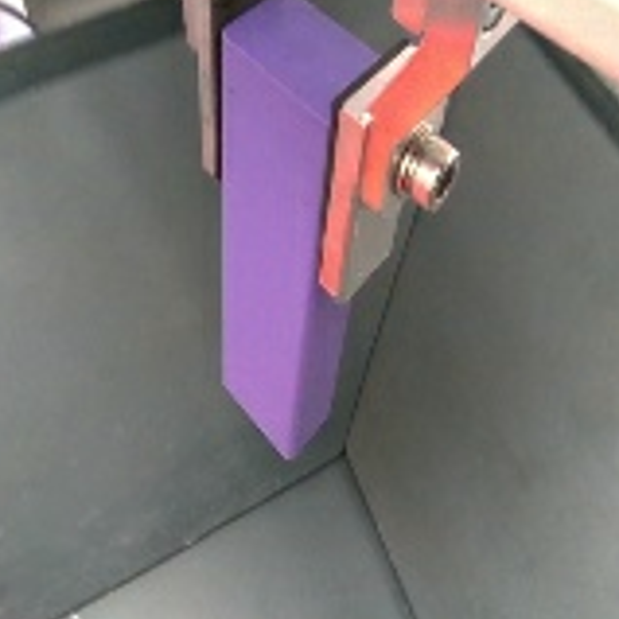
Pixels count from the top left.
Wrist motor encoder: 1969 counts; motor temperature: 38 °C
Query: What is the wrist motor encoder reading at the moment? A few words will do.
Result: 1969 counts
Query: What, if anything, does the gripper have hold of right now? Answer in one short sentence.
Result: It is holding a purple rectangular block between its fingers.
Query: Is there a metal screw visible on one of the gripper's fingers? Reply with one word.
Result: Yes
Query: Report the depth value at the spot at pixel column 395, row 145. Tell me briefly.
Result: 11.6 cm.
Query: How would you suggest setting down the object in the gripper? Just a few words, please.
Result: Lower it gently, then release.
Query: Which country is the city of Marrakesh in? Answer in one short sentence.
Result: Marrakesh is in Morocco.
